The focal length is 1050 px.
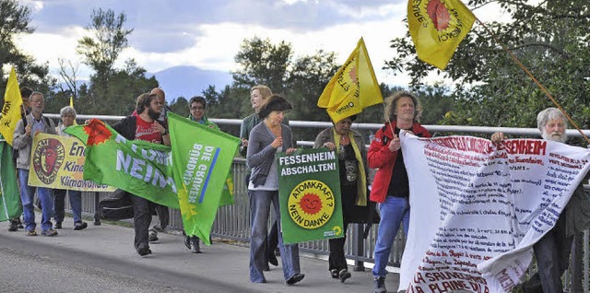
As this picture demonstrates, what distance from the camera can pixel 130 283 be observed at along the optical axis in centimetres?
984

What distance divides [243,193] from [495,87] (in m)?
6.27

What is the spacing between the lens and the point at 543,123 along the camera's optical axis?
25.4 feet

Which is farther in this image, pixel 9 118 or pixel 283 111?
pixel 9 118

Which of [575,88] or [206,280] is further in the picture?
[575,88]

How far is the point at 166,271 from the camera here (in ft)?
34.6

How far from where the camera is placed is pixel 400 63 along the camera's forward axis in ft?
60.1

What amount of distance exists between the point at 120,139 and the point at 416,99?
13.6ft

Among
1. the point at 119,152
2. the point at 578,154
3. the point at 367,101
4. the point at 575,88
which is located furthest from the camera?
the point at 575,88

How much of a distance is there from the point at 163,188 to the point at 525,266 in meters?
5.18

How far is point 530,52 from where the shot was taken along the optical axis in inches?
721

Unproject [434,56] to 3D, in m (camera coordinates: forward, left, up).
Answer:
(8.30, -1.10, 0.71)

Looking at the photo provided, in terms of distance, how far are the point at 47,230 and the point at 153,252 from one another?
2016mm

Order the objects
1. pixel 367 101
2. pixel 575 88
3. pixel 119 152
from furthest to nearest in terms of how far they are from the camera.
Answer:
pixel 575 88 → pixel 119 152 → pixel 367 101

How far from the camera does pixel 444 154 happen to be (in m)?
8.27

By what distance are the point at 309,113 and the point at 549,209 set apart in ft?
191

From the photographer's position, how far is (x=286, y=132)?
9.91 metres

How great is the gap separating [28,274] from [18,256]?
124cm

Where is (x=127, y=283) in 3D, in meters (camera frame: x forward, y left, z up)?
(9.84, 1.57, -1.28)

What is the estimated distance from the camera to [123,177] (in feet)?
38.7

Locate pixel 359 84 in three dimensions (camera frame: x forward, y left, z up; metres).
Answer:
(9.37, -0.58, 0.55)

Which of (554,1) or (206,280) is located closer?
(206,280)

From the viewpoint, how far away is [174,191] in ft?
38.5
